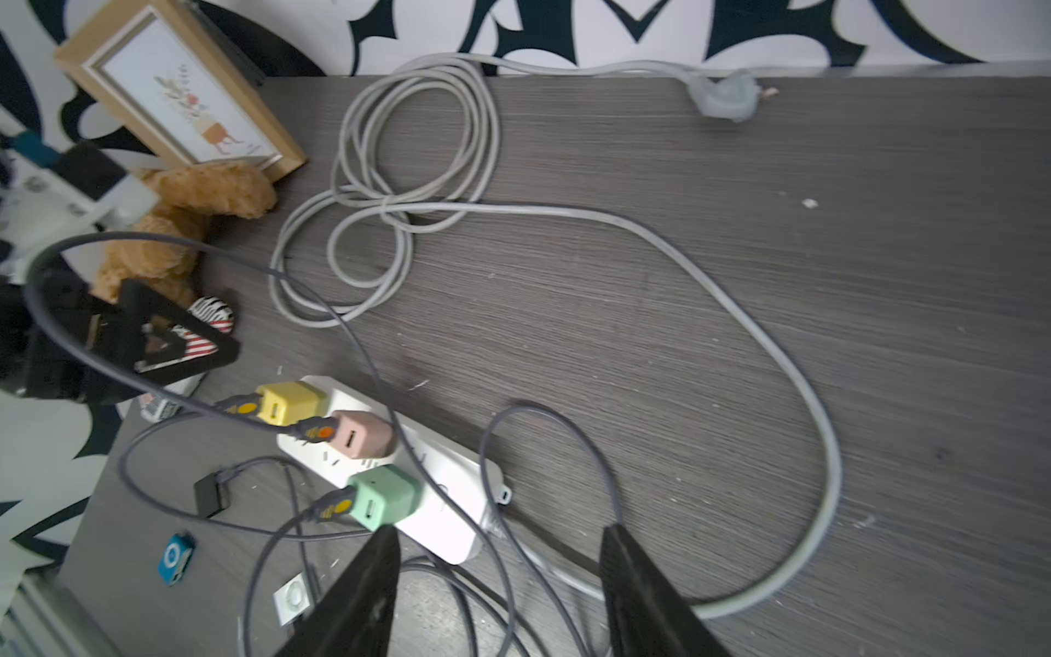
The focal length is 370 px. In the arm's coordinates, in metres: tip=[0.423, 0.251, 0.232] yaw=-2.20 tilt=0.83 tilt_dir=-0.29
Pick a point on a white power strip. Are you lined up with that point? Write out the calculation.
White power strip: at (436, 528)
Spot straight below the gripper: (602, 484)
Error right in the picture ≈ -0.129 m
Error up in the picture ≈ -0.031 m
Picture right, in the arm's axes = (cos(yaw), sin(yaw)) = (cos(-2.20), sin(-2.20)) = (-0.589, -0.808)
Picture up, in the arm's axes = (-sin(yaw), cos(yaw)) = (0.808, -0.589)
Move = error right × picture right + error up × picture up = -0.129 × (-0.589, -0.808) + (-0.031) × (0.808, -0.589) = (0.051, 0.122) m
New position = tip + move = (0.423, 0.251) + (0.051, 0.122) = (0.474, 0.373) m
Distance to move = √(0.051² + 0.122²) = 0.132 m
Lined up (within 0.02 m)? 0.132 ≥ 0.02, so no
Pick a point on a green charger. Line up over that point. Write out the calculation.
Green charger: at (388, 491)
Spot straight below the gripper: (602, 484)
Error right in the picture ≈ -0.147 m
Error up in the picture ≈ -0.003 m
Picture right, in the arm's axes = (cos(yaw), sin(yaw)) = (cos(-2.20), sin(-2.20)) = (-0.589, -0.808)
Picture up, in the arm's axes = (-sin(yaw), cos(yaw)) = (0.808, -0.589)
Move = error right × picture right + error up × picture up = -0.147 × (-0.589, -0.808) + (-0.003) × (0.808, -0.589) = (0.084, 0.121) m
New position = tip + move = (0.423, 0.251) + (0.084, 0.121) = (0.507, 0.372) m
Distance to move = √(0.084² + 0.121²) = 0.147 m
Lined up before the move (within 0.02 m)? 0.147 ≥ 0.02, so no
